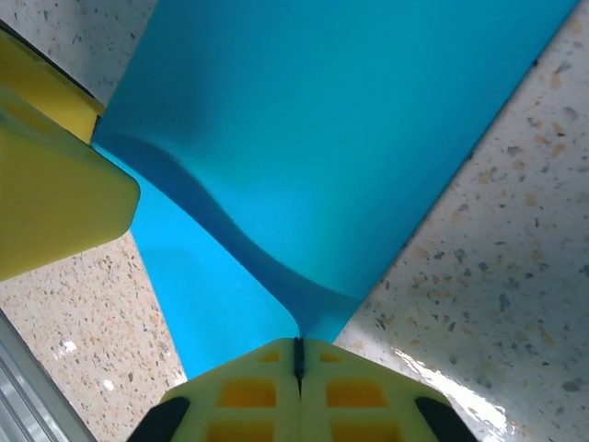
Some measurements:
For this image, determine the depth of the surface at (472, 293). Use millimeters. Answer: 92 millimetres.
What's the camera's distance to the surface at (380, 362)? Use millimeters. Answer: 108 millimetres.
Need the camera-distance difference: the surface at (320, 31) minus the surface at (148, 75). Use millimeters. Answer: -33 millimetres.
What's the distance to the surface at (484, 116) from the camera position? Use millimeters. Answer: 84 millimetres.
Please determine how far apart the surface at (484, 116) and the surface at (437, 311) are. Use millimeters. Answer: 51 millimetres.
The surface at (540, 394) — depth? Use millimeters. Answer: 87 millimetres.
